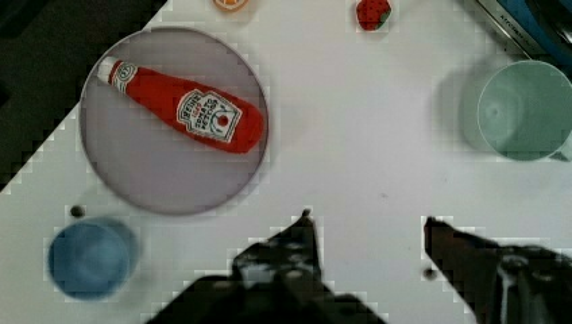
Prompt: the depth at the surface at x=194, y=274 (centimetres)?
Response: 56.2 centimetres or so.

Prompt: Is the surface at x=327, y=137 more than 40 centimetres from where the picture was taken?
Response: Yes.

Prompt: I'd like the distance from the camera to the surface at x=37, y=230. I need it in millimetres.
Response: Roughly 559 millimetres from the viewpoint.

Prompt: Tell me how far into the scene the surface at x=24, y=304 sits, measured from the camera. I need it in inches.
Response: Approximately 22.1 inches.

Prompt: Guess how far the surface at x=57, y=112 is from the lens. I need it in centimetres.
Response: Roughly 128.2 centimetres from the viewpoint.

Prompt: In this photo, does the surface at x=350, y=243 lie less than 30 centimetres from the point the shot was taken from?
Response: No.

